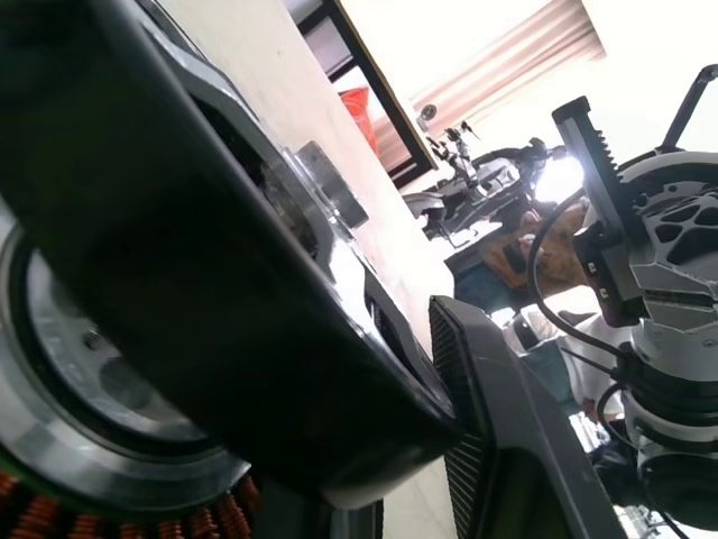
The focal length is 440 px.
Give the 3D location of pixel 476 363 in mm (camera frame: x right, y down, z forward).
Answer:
(18, 13, 66)

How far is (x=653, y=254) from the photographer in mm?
139

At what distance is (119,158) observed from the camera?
0.042 m

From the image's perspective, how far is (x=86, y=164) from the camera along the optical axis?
0.042 m

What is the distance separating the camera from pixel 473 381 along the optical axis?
6.3 cm

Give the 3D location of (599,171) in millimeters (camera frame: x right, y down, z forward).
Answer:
(84, -36, 151)

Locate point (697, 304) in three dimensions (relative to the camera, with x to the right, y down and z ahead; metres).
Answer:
(0.106, 0.009, 0.134)

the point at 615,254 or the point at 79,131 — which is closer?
the point at 79,131

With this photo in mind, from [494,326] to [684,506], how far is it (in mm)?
297

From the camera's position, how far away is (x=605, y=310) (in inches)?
6.47

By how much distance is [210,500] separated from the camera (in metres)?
0.077

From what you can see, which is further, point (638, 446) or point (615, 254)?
point (638, 446)

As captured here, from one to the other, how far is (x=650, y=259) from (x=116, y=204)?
0.153 meters

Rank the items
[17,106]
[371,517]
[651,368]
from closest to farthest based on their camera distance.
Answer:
[17,106], [371,517], [651,368]

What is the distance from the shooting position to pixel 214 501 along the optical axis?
3.09 inches

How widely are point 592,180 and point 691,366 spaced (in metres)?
0.140

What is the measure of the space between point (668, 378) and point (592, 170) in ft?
0.503

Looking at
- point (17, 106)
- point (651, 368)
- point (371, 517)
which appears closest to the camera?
point (17, 106)

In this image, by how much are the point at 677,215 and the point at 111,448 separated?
0.554ft

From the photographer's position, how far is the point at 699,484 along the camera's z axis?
25.9cm

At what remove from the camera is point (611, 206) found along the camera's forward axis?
0.492 feet

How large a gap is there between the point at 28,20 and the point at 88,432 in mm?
54

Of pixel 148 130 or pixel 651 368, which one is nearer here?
pixel 148 130
